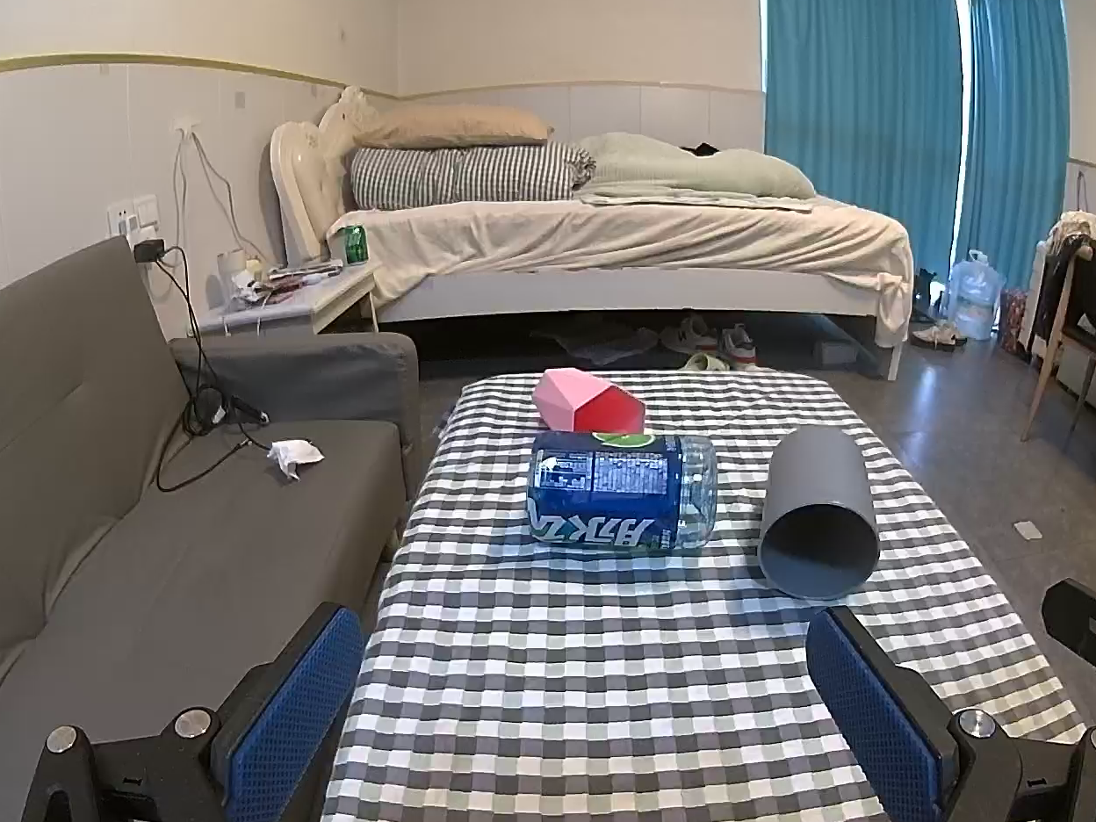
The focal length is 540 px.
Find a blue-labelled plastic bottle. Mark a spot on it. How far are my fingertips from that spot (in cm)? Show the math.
Where the fingertips would meet: at (581, 595), depth: about 13.1 cm
Blue-labelled plastic bottle: at (601, 489), depth: about 30.6 cm
Forward = object depth - fingertip depth = 30.6 - 13.1 = 17.5 cm
Right of the fingertips: about 1.1 cm
Down from the fingertips: about -1.5 cm
Total distance = sqrt(forward^2 + right^2 + down^2) = sqrt(17.5^2 + 1.1^2 + (-1.5)^2) = 17.6 cm
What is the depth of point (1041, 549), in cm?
98.0
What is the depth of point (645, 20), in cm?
231.1
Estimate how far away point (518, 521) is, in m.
0.363
